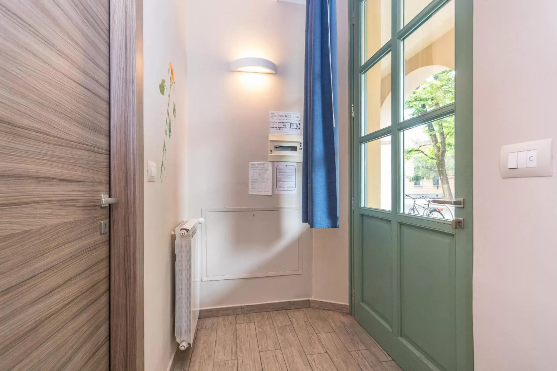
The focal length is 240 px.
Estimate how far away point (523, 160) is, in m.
0.754
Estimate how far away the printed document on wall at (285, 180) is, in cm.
215.6
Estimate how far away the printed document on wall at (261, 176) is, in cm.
211.3
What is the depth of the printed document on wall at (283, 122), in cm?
214.8
